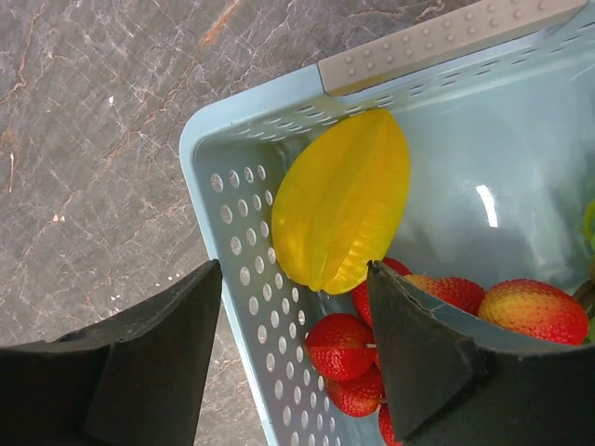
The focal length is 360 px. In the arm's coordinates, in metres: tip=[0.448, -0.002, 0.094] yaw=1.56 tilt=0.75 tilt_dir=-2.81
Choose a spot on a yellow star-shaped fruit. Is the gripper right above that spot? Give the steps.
Yellow star-shaped fruit: pixel (342, 212)
Where the gripper would land: (310, 248)
Error right in the image ≈ 0.016 m
Error up in the image ≈ 0.019 m
Image right, in the arm's axes = (cos(yaw), sin(yaw)) = (cos(1.56), sin(1.56)) = (0.011, 1.000)
Image up, in the arm's axes = (-sin(yaw), cos(yaw)) = (-1.000, 0.011)
Move = error right × image right + error up × image up = 0.016 × (0.011, 1.000) + 0.019 × (-1.000, 0.011) = (-0.019, 0.016) m
Goal = tip + move = (0.448, -0.002) + (-0.019, 0.016) = (0.429, 0.014) m
Distance to move = √((-0.019)² + 0.016²) = 0.025 m
Lined up (within 0.02 m)? 0.025 ≥ 0.02, so no
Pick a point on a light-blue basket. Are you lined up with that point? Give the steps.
Light-blue basket: pixel (214, 139)
Where the gripper would land: (310, 248)
Error right in the image ≈ -0.036 m
Error up in the image ≈ 0.051 m
Image right, in the arm's axes = (cos(yaw), sin(yaw)) = (cos(1.56), sin(1.56)) = (0.011, 1.000)
Image up, in the arm's axes = (-sin(yaw), cos(yaw)) = (-1.000, 0.011)
Move = error right × image right + error up × image up = -0.036 × (0.011, 1.000) + 0.051 × (-1.000, 0.011) = (-0.051, -0.035) m
Goal = tip + move = (0.448, -0.002) + (-0.051, -0.035) = (0.397, -0.037) m
Distance to move = √((-0.051)² + (-0.035)²) = 0.062 m
Lined up (within 0.02 m)? 0.062 ≥ 0.02, so no
